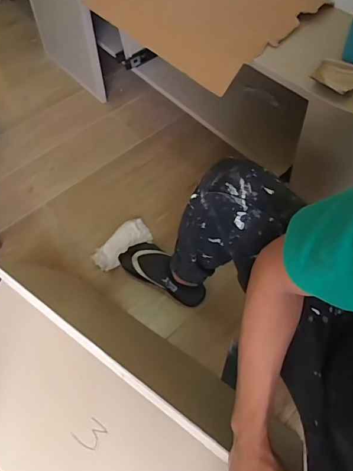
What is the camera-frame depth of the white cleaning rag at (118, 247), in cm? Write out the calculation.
Opposite edges: (94, 264), (147, 226)
True size parallel to the image plane ≈ 18.9 cm
Size in the image = sqrt((147 - 94)^2 + (264 - 226)^2) = 65 px
Focal length ≈ 360 px
Depth = focal length * true size / size in the image = 360 * 18.9 / 65 = 104.7 cm
